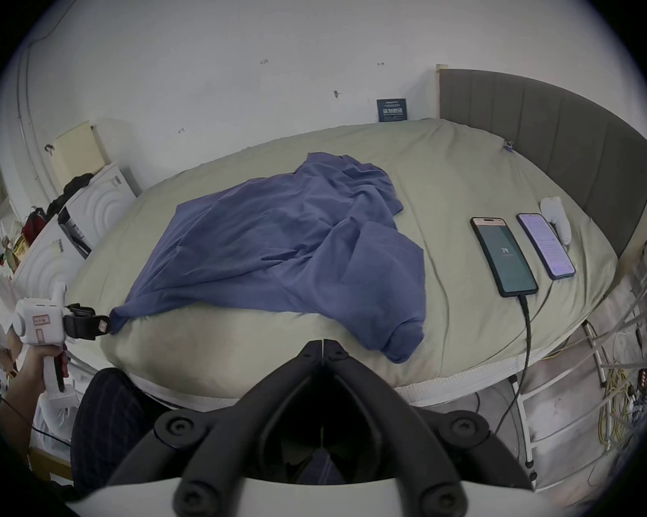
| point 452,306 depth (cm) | 23.1 |
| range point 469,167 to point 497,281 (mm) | 362 |
